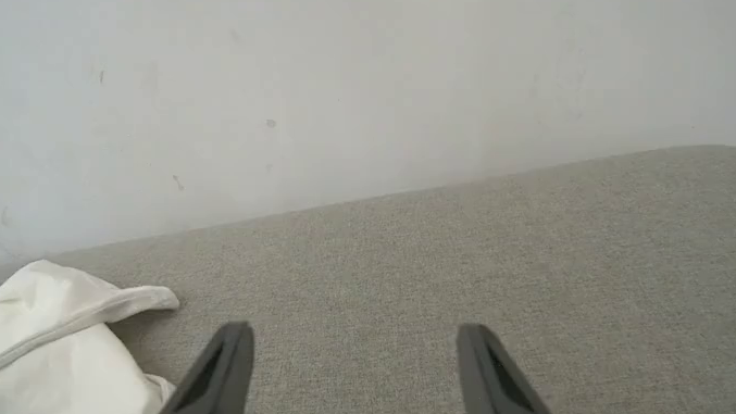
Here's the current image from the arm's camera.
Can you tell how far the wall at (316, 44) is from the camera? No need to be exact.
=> About 21 inches.
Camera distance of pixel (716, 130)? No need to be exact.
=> That's 22 inches.
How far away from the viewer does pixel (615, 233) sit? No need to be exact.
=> I'd say 14 inches.
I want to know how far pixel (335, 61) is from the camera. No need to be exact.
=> Its depth is about 21 inches.
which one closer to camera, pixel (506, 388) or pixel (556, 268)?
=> I'd say pixel (506, 388).
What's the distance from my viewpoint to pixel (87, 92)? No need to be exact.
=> About 22 inches from the camera.
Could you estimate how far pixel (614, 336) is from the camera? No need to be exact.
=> Roughly 11 inches.
